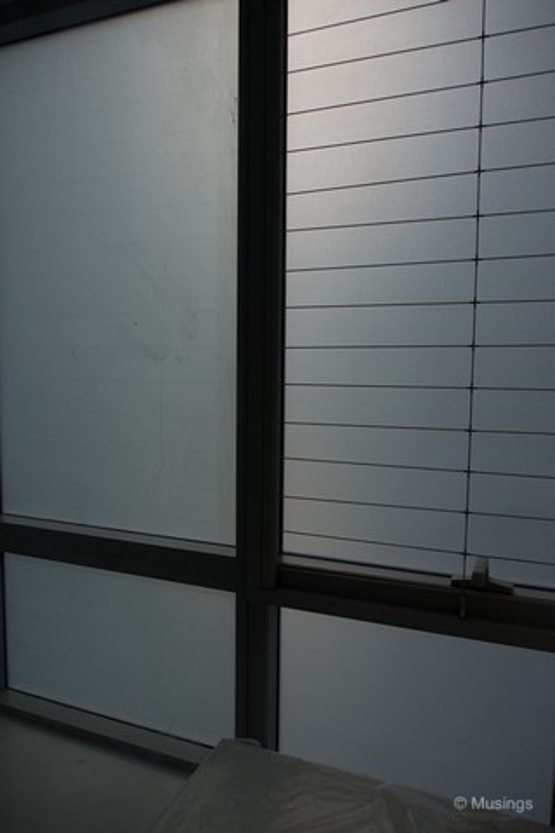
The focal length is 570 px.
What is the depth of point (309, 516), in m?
1.304
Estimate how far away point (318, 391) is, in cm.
127.0
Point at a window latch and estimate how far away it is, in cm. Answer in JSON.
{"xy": [483, 580], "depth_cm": 112.0}
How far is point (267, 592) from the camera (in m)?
1.278
